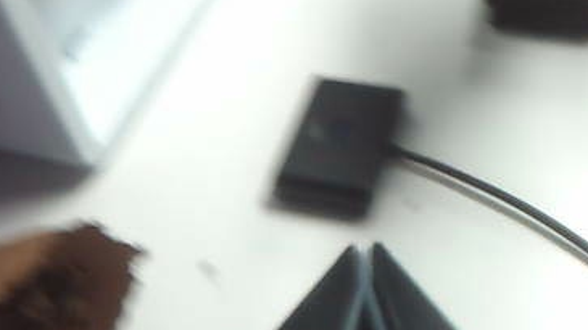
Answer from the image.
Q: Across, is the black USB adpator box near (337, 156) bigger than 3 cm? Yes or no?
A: yes
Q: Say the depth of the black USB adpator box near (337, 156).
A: 34.4 cm
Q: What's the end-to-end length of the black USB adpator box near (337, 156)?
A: 6.7 cm
